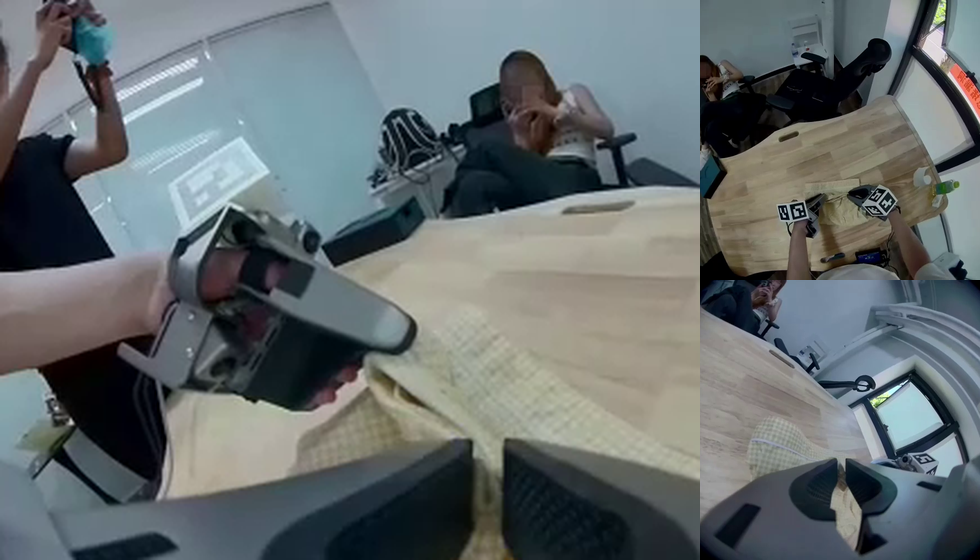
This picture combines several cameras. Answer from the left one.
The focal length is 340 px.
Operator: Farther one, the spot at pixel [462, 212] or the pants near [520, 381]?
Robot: the spot at pixel [462, 212]
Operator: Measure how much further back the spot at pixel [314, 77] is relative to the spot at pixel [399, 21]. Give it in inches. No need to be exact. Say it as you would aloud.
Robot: seventeen inches
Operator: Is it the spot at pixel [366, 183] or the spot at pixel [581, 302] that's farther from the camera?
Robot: the spot at pixel [366, 183]
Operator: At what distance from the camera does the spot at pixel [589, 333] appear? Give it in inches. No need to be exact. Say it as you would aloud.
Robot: eight inches
